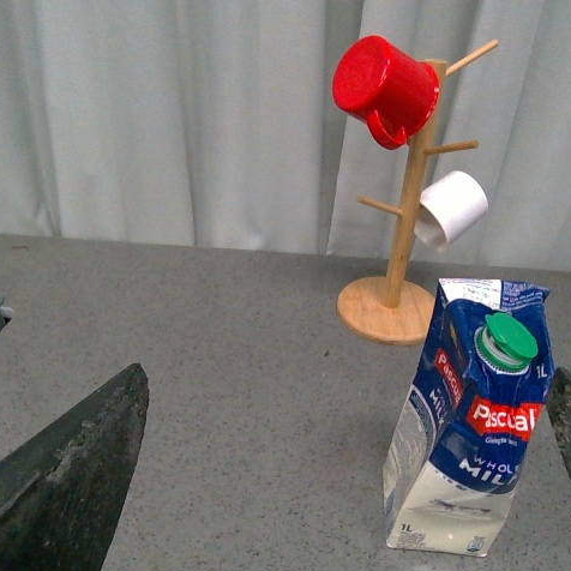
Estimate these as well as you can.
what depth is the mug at About 39.2 cm.
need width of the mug About 9.4 cm.
